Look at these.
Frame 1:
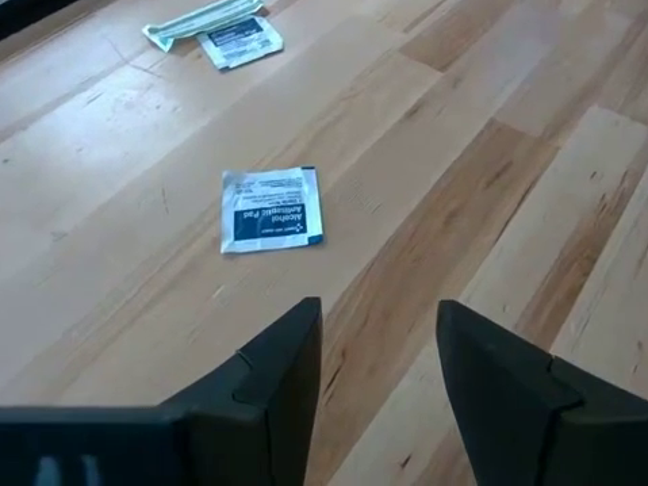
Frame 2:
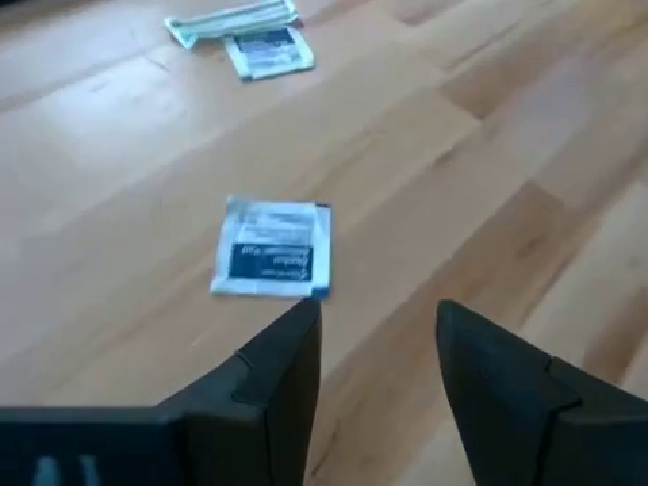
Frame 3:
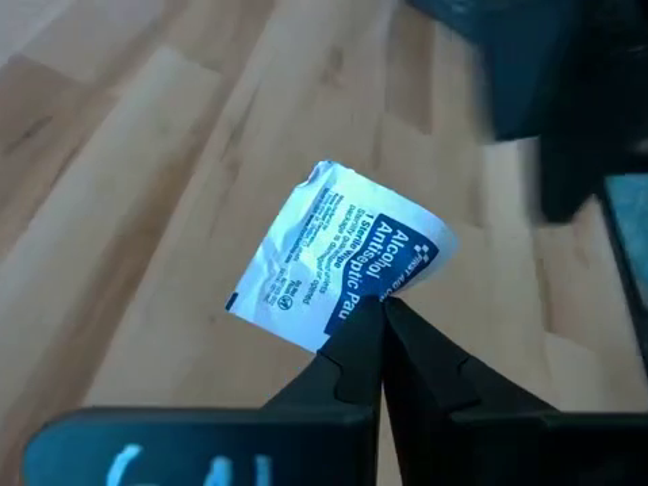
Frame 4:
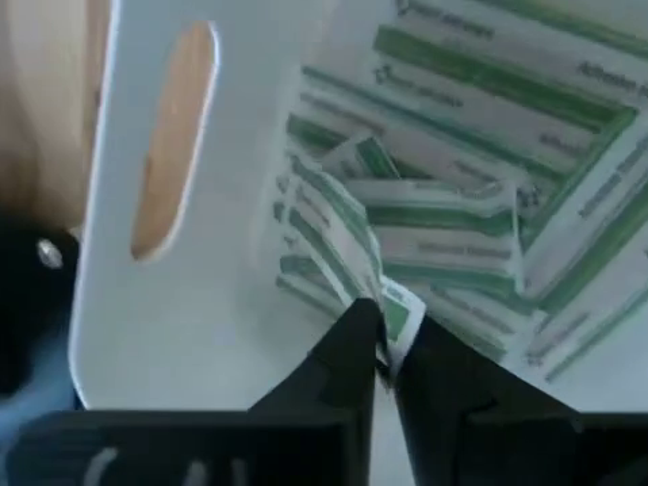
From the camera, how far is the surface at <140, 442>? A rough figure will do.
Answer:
3 cm
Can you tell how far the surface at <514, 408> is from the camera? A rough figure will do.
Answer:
6 cm
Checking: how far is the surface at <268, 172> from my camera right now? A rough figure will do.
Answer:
16 cm
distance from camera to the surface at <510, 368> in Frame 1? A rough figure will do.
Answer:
7 cm
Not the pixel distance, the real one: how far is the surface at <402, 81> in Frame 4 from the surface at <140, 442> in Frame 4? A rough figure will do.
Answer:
13 cm
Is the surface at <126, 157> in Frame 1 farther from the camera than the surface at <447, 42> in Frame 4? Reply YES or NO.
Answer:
YES
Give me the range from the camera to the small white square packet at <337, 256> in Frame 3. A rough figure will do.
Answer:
11 cm
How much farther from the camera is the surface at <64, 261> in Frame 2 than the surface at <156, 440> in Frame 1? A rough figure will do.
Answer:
16 cm
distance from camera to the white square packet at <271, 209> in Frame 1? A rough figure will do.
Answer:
23 cm
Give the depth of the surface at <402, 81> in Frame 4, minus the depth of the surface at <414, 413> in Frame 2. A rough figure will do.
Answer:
-3 cm
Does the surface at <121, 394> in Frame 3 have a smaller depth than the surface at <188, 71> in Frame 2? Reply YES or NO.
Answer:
YES
